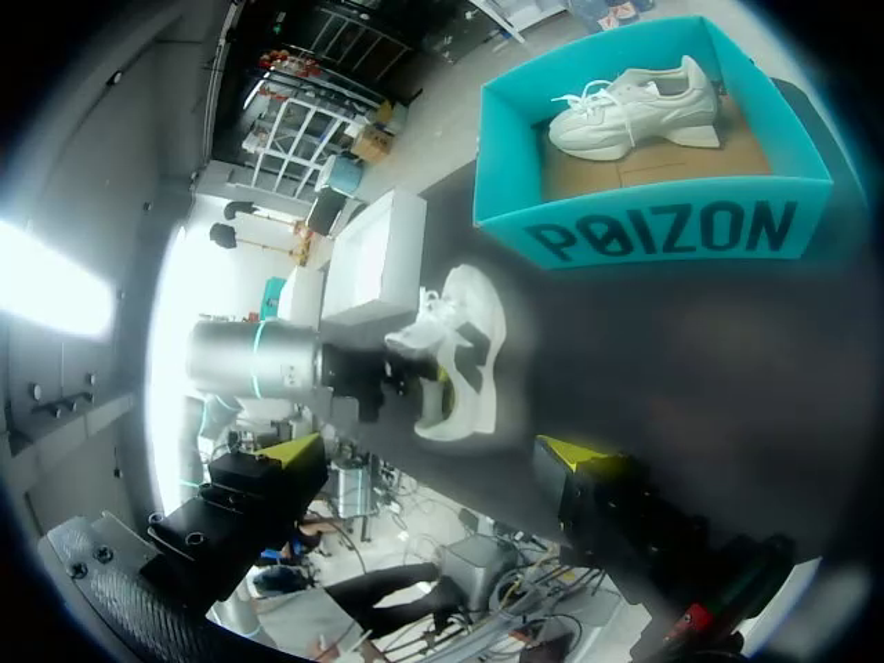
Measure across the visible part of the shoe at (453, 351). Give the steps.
True size ≈ 23.2 cm
Edges: (434, 293), (479, 431)
Size in pixels = √((479 - 434)² + (431 - 293)²) = 145 px
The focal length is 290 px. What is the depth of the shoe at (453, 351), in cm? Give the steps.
Distance from the camera = focal length × true size / size in pixels = 290 × 23.2 / 145 = 46.4 cm
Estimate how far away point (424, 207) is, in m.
0.683
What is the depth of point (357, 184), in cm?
332.9
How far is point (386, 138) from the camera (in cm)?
279.0
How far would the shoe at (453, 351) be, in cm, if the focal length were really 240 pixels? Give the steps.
Distance from the camera = focal length × true size / size in pixels = 240 × 23.2 / 145 = 38.4 cm
